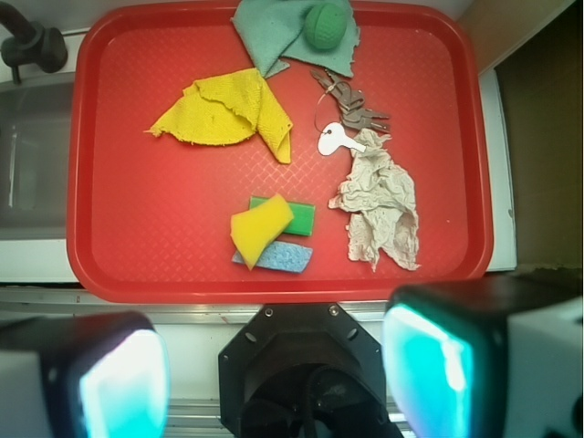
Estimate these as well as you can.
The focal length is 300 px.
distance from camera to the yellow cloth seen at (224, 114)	307 millimeters
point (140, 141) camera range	310 millimeters
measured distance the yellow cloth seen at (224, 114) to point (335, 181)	132 millimeters
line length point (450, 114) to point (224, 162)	248 millimeters
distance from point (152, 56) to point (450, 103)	329 millimeters
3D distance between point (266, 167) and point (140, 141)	135 millimeters
